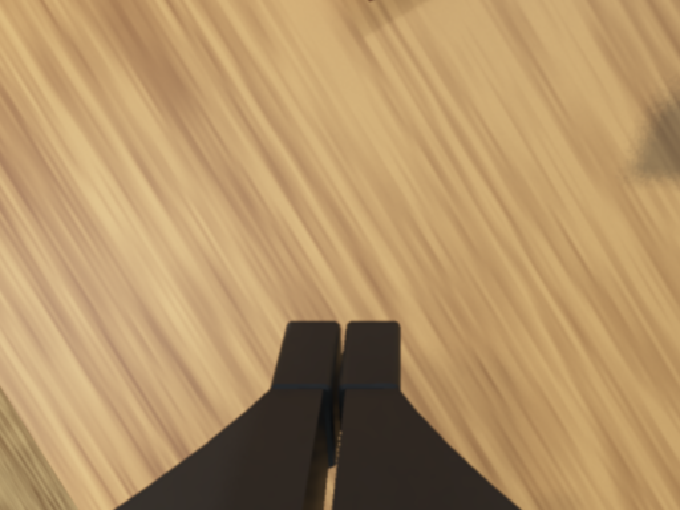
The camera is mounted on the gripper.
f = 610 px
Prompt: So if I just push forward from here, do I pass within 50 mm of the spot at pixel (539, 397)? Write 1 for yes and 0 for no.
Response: 0

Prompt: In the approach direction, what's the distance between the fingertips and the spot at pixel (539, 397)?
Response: 2.4 in.

